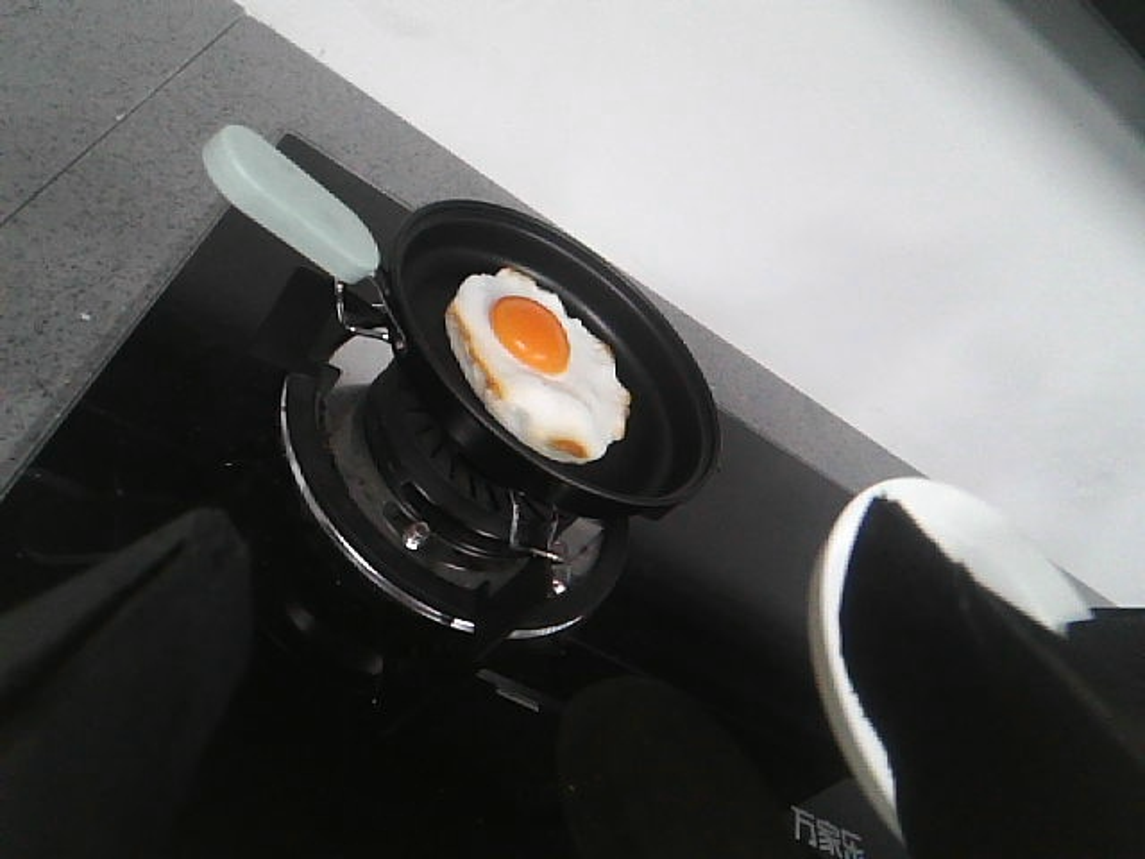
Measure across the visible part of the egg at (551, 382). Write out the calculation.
Physical size ≈ 9.1 cm
Edges: (459, 290), (610, 442)
Size in pixels = √((610 − 459)² + (442 − 290)²) = 214 px
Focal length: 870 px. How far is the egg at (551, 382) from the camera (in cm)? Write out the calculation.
Depth = focal length × physical size / size in pixels = 870 × 9.1 / 214 = 37.0 cm
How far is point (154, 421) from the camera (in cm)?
32.6
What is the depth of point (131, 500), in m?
0.301
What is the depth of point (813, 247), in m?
0.631
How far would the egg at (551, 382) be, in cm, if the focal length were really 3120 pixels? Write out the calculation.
Depth = focal length × physical size / size in pixels = 3120 × 9.1 / 214 = 132.7 cm
